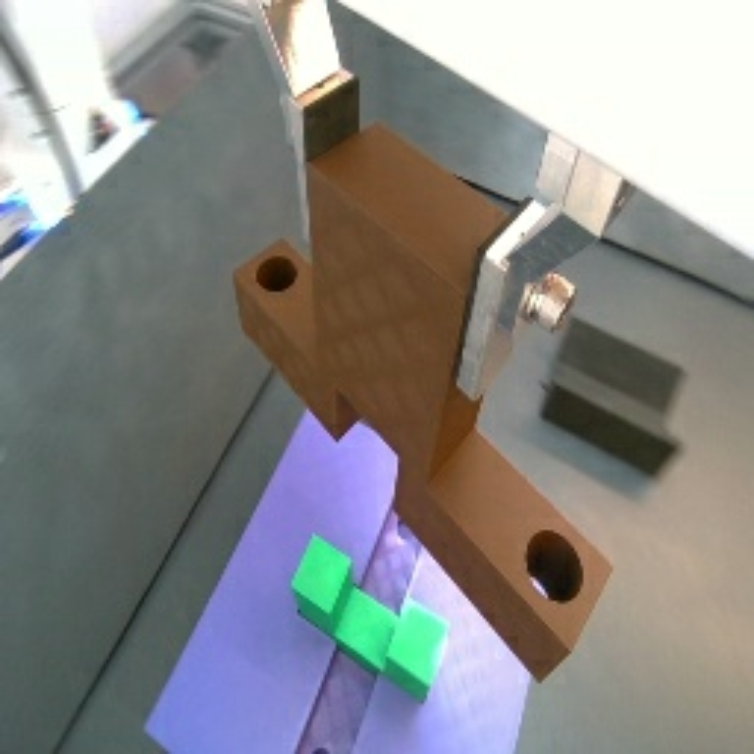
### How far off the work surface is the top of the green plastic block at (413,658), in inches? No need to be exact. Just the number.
4

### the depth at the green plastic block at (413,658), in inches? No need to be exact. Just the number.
11

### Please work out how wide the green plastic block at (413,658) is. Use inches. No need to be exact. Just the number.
1

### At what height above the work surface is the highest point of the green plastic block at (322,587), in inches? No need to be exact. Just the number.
4

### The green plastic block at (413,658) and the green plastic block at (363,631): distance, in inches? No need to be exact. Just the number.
2

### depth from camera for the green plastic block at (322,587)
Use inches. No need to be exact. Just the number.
12

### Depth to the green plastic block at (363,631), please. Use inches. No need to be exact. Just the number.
13

